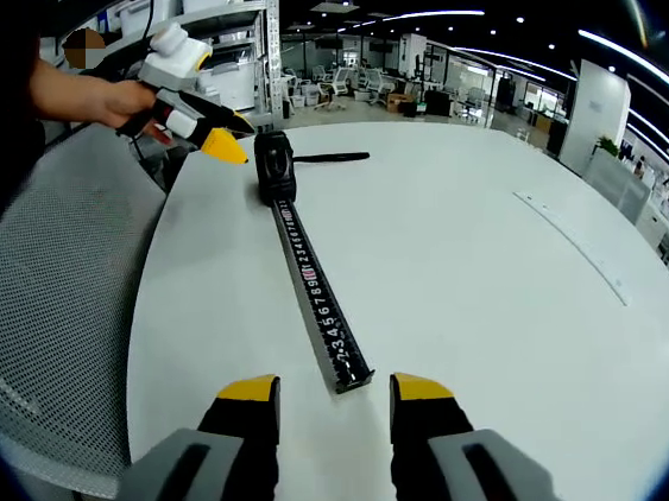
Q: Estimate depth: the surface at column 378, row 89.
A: 4188 mm.
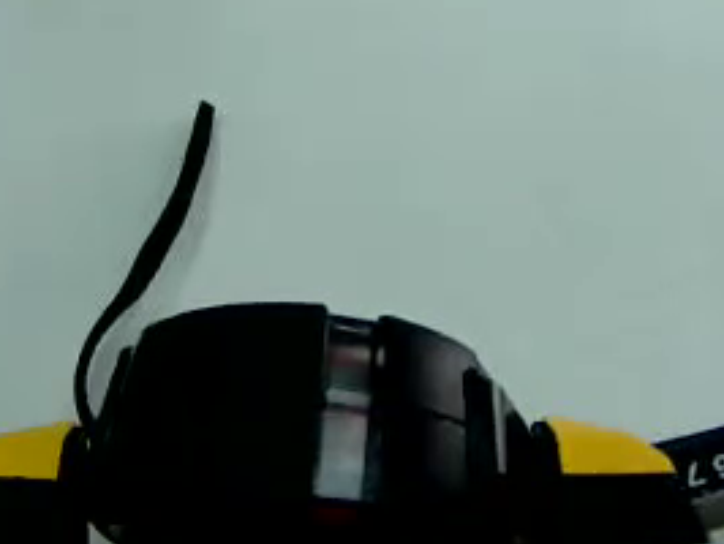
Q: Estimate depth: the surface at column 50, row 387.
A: 176 mm.
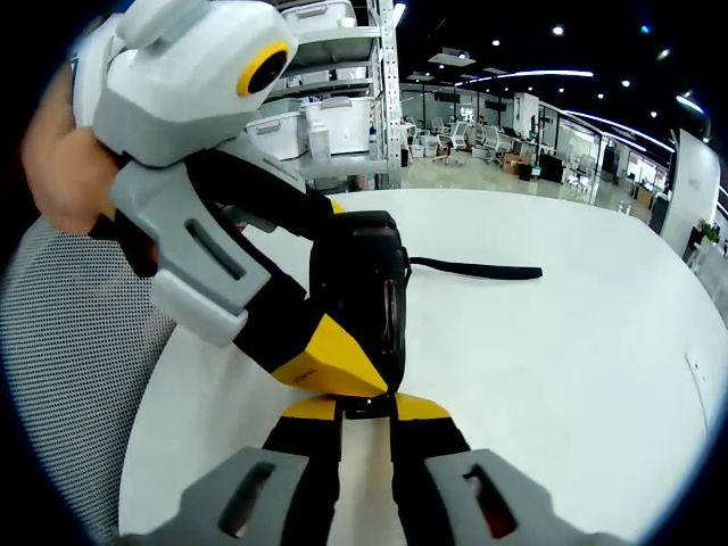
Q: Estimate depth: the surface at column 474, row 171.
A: 3427 mm.
